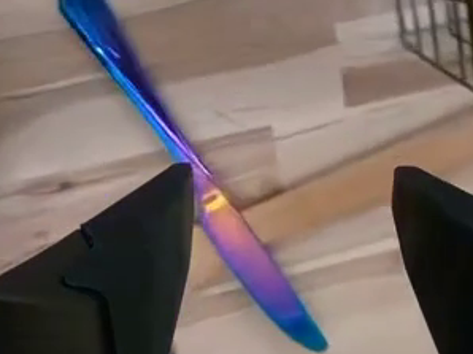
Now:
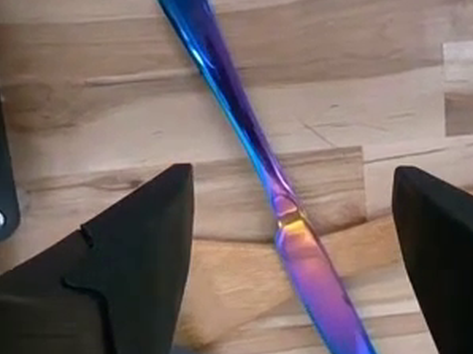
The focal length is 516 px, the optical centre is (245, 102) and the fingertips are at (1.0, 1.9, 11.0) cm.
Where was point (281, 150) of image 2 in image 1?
[198, 137]
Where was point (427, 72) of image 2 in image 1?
[323, 51]
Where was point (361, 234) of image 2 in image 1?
[278, 204]
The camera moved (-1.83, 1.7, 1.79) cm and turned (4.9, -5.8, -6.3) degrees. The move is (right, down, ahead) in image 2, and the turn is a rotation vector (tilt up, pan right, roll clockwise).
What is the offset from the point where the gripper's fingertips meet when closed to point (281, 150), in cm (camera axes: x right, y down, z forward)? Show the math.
Same point in image 1: (198, 137)
Lens distortion: small
With the camera's turn undone = (198, 137) rotated by (-4.9, 5.8, 6.3) degrees = (244, 179)
Disparity in x = 244 - 281 = -37 px
Pixels from centre = 244 - 245 = -1 px
Depth = (focal length * move right - pixels from centre * move ahead) / disparity = (516 * (-1.83) - (-1) * 1.79) / (-37) = (-944.28 - (-1.79)) / (-37) = -942.49 / (-37) = 25.5 cm
Right of the camera = (x - centre x) * depth / focal length = (281 - 245) * 25.5 / 516 = 1.8 cm
Down from the camera = (y - centre y) * depth / focal length = (150 - 102) * 25.5 / 516 = 2.4 cm
From the fingertips = (right, down, depth) - fingertips = (1.8, 2.4, 25.5) - (1.0, 1.9, 11.0) = (0.8, 0.5, 14.5) cm
Between the fingers? no
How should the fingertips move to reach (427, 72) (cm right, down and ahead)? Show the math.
Same point in image 1: (323, 51)
Lens distortion: small
With the camera's turn undone = (323, 51) rotated by (-4.9, 5.8, 6.3) degrees = (380, 107)
Disparity in x = 380 - 427 = -47 px
Pixels from centre = 380 - 245 = 135 px
Depth = (focal length * move right - pixels from centre * move ahead) / disparity = (516 * (-1.83) - 135 * 1.79) / (-47) = (-944.28 - 241.65) / (-47) = -1185.93 / (-47) = 25.2 cm
Right of the camera = (x - centre x) * depth / focal length = (427 - 245) * 25.2 / 516 = 8.9 cm
Down from the camera = (y - centre y) * depth / focal length = (72 - 102) * 25.2 / 516 = -1.5 cm
From the fingertips = (right, down, depth) - fingertips = (8.9, -1.5, 25.2) - (1.0, 1.9, 11.0) = (7.9, -3.4, 14.2) cm
Between the fingers? no
